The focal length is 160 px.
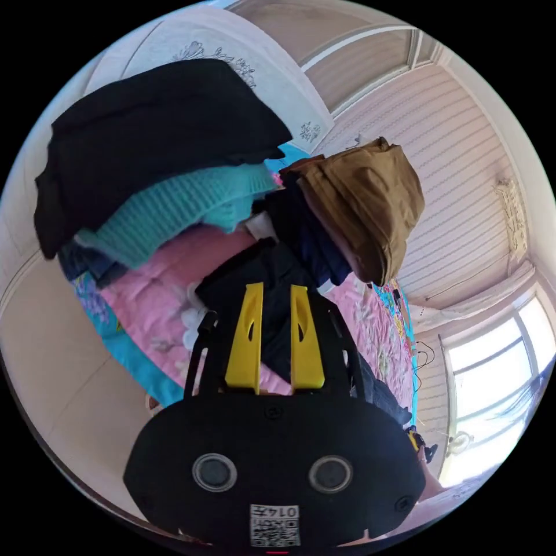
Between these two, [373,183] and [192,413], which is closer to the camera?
[192,413]

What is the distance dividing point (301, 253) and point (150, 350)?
29.1cm

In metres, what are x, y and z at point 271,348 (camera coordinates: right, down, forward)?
(-0.012, 0.102, 0.244)

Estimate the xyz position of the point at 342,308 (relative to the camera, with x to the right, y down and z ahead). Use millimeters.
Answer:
(199, 78, 486)

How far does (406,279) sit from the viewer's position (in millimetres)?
1731

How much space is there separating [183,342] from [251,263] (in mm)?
147

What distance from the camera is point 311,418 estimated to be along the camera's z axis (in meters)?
0.04

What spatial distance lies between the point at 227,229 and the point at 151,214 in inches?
3.54

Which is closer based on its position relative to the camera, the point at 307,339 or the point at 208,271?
the point at 307,339

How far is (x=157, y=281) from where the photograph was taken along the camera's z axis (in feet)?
0.63

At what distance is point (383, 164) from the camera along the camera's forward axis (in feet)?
0.73

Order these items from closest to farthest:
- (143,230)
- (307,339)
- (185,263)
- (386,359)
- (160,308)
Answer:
(307,339), (143,230), (160,308), (185,263), (386,359)

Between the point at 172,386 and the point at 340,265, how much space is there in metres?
0.36

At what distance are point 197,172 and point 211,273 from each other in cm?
15.0

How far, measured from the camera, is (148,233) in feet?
0.40

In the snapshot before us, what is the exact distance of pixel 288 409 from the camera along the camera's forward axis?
46 millimetres

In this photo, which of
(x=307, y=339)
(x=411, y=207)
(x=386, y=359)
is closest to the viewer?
(x=307, y=339)

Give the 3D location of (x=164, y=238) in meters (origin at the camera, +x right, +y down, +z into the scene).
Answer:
(-0.116, -0.045, 0.136)

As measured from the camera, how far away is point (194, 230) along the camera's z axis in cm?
25.4

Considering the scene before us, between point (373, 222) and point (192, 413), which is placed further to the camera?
point (373, 222)

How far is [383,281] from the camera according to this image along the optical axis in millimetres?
247

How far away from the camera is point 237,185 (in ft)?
0.58

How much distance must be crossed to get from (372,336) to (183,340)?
67.0 cm
